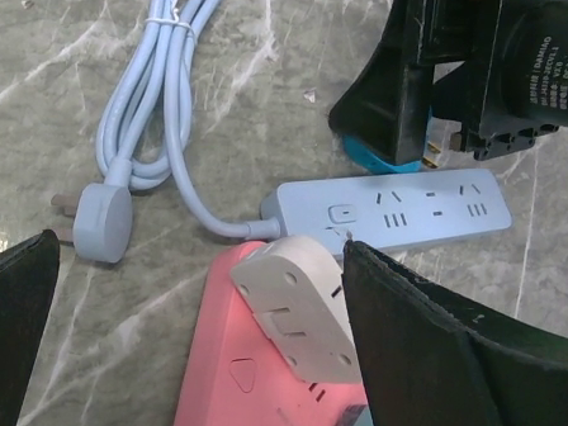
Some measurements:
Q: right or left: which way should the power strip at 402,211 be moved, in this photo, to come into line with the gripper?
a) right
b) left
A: b) left
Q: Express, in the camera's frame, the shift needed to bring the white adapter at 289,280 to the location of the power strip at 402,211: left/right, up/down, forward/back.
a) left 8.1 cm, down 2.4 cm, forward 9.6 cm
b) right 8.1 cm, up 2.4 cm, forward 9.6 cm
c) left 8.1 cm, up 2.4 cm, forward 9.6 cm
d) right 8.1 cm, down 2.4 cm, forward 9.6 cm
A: b) right 8.1 cm, up 2.4 cm, forward 9.6 cm
